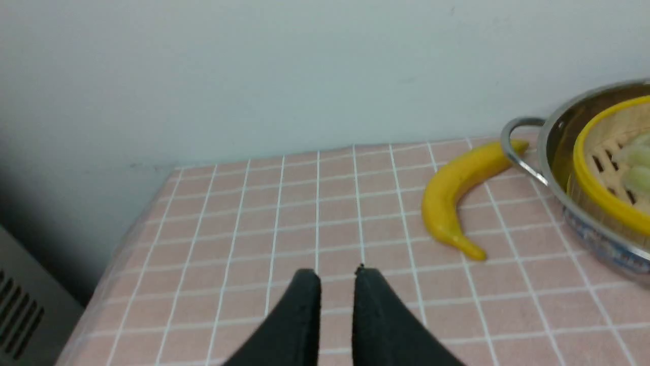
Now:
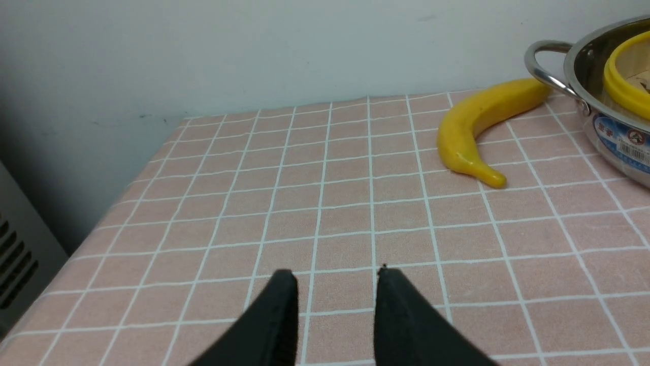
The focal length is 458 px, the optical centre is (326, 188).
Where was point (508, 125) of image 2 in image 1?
[486, 186]
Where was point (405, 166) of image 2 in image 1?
[393, 232]
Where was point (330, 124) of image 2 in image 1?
[319, 179]
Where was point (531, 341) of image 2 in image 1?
out of view
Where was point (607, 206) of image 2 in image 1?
[576, 281]
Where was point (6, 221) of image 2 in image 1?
[10, 278]
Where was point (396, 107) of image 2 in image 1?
[381, 159]
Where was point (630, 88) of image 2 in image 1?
[594, 182]
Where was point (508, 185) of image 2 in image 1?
[487, 258]
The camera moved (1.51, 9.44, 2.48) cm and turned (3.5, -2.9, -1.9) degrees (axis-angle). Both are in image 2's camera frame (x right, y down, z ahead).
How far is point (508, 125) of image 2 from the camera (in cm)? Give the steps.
In image 1: (486, 186)
Lens distortion: small
Corrected for the turn = (486, 186) rotated by (-3.5, 2.9, 1.9) degrees = (512, 220)
Parallax in y = 220 − 125 = 95 px
Pixels from centre = 220 − 188 = 32 px
Depth = (focal length × move down − pixels from centre × move ahead) / parallax = (458 × 9.44 − 32 × 2.48) / 95 = (4323.52 − 79.36) / 95 = 4244.16 / 95 = 44.7 cm
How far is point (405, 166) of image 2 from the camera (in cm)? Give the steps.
In image 1: (393, 232)
Lens distortion: small
Corrected for the turn = (393, 232) rotated by (-3.5, 2.9, 1.9) degrees = (416, 264)
Parallax in y = 264 − 166 = 98 px
Pixels from centre = 264 − 188 = 76 px
Depth = (focal length × move down − pixels from centre × move ahead) / parallax = (458 × 9.44 − 76 × 2.48) / 98 = (4323.52 − 188.48) / 98 = 4135.04 / 98 = 42.2 cm
